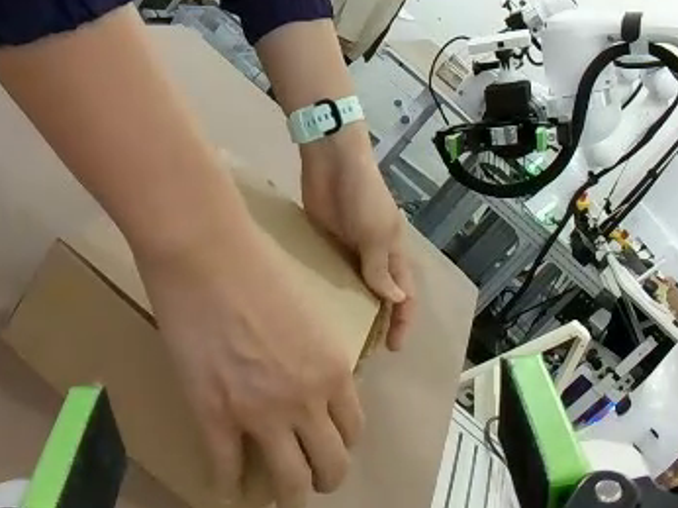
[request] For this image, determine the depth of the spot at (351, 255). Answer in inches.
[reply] 23.2 inches
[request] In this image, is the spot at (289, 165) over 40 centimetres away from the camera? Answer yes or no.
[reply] Yes
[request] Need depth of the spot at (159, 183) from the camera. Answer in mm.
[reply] 313 millimetres
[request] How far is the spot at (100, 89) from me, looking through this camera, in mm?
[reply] 296 millimetres
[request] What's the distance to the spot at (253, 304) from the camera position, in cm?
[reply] 33.8 centimetres
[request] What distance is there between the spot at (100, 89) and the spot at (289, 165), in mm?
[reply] 597 millimetres
